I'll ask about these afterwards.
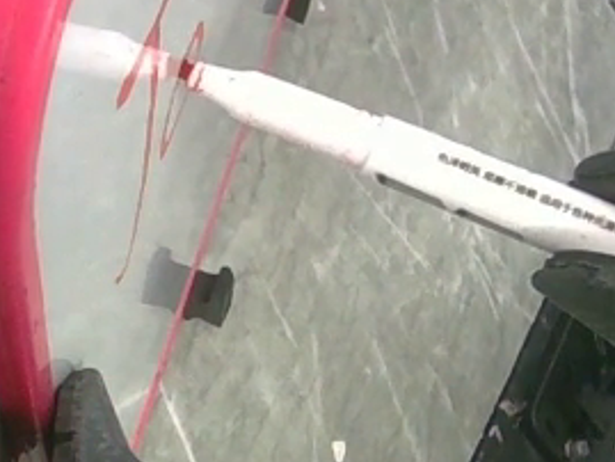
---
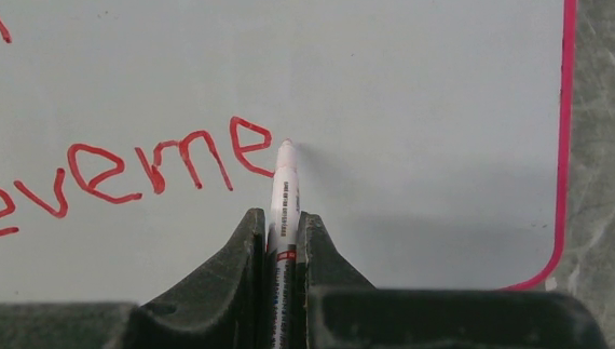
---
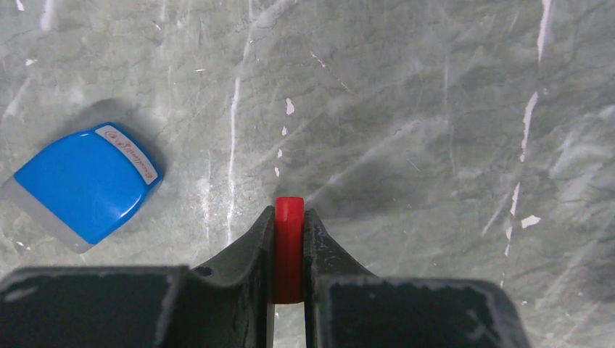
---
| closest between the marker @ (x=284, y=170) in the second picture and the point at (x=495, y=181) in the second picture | the marker @ (x=284, y=170) in the second picture |
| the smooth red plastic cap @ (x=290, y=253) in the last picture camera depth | 0.112 metres |
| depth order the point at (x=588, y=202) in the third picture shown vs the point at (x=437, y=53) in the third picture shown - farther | the point at (x=588, y=202) in the third picture shown |
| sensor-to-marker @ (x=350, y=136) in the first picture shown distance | 0.152 metres |
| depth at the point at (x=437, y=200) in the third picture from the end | 0.153 metres |
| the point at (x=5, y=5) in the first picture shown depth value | 0.066 metres |
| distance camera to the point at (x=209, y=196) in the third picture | 0.151 metres |
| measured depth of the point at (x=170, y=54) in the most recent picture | 0.126 metres |
